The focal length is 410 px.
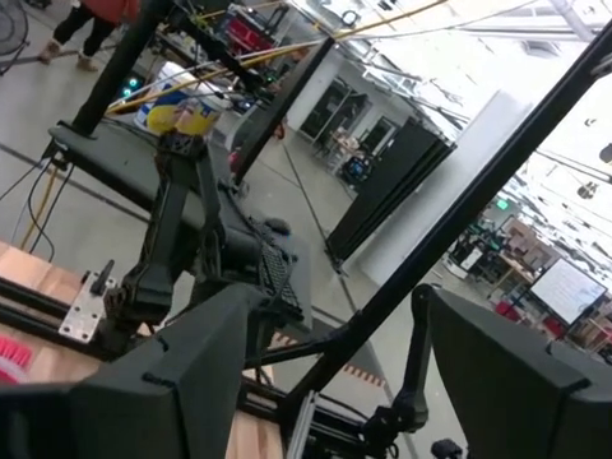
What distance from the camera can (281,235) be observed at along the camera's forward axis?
1433 millimetres

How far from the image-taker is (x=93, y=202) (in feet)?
8.572

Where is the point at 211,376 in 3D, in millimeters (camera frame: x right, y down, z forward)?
(-17, 27, 74)

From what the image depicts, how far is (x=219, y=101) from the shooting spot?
4.140 ft

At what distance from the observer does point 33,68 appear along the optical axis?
12.178 ft

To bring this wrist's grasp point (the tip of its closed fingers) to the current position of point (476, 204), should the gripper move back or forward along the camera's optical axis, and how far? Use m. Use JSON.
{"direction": "forward", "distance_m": 0.548}

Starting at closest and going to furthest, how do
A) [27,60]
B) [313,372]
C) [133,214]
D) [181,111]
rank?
1. [313,372]
2. [181,111]
3. [133,214]
4. [27,60]

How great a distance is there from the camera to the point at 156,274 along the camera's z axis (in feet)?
2.148

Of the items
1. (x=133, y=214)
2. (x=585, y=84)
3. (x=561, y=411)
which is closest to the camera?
(x=561, y=411)

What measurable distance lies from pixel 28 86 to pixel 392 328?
3737mm

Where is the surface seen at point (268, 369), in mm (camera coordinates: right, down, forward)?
(-87, 320, 942)

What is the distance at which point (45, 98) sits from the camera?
336.6 cm

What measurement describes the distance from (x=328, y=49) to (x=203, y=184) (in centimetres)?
45.6

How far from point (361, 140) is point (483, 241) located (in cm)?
193.7

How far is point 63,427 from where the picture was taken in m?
0.036

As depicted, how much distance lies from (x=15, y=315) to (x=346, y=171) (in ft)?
15.870

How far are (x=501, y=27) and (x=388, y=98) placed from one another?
1.453 m

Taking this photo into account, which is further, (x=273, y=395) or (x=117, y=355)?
(x=273, y=395)

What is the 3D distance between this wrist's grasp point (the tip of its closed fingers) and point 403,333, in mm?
3974

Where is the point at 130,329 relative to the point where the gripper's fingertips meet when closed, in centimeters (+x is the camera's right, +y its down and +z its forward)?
(-30.3, 14.7, 57.5)

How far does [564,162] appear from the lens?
4.431m

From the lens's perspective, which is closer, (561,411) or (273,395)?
(561,411)

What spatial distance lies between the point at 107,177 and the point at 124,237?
5.662ft

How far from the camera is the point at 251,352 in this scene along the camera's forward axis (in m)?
0.494

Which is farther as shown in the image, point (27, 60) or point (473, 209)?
point (27, 60)

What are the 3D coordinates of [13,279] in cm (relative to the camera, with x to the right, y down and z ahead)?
(-50.1, 8.6, 69.9)

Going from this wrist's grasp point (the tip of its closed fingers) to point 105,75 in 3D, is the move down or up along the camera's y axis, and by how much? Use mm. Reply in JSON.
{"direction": "up", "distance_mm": 365}
